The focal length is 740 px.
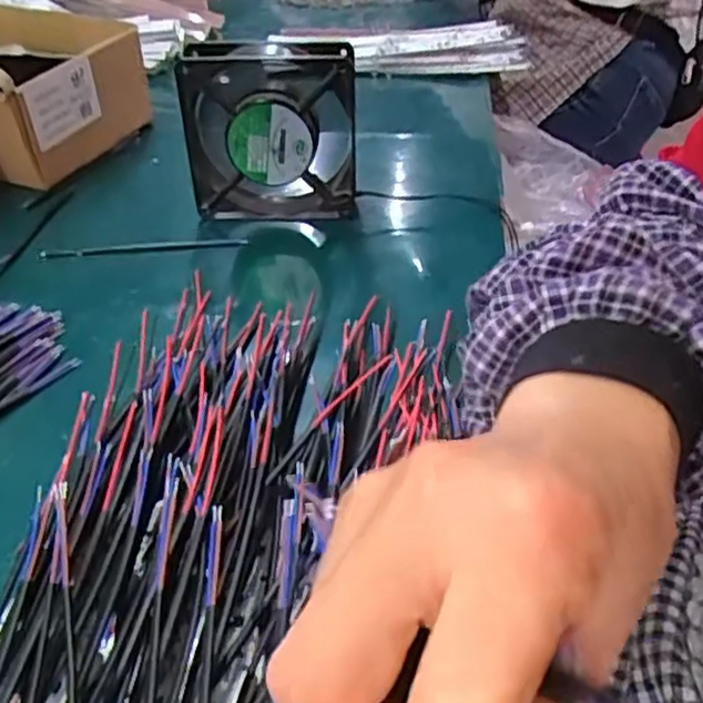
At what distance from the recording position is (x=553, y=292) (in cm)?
26.9

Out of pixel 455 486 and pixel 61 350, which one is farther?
pixel 61 350

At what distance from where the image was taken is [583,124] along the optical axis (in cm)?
108.7

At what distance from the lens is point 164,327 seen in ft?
1.50

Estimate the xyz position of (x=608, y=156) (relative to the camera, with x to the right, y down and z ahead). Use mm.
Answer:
(394, -298, 1129)

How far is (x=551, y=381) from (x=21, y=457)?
0.27 metres

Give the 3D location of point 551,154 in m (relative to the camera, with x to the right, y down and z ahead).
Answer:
(0.276, -0.271, 1.014)

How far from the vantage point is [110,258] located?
514 mm

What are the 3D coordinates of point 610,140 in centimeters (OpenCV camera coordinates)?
(39.1, -31.9, 111.1)

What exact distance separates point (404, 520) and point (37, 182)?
53.2 centimetres

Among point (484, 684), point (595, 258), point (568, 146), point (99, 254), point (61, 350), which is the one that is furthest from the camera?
point (568, 146)

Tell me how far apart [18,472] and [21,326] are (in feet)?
0.36

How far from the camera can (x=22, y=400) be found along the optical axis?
398 mm

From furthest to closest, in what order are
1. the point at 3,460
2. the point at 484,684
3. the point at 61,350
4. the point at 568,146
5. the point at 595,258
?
the point at 568,146
the point at 61,350
the point at 3,460
the point at 595,258
the point at 484,684

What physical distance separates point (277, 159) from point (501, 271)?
0.27 metres

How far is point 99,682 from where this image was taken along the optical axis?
0.27 metres

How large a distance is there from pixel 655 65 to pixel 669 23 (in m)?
0.06

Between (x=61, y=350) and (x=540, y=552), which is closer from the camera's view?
(x=540, y=552)

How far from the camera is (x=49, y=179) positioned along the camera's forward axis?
1.917 ft

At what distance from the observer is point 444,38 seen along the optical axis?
85.0 centimetres

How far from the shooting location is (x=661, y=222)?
305 mm

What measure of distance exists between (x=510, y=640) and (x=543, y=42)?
1.11 m

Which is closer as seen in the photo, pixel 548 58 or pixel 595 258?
pixel 595 258
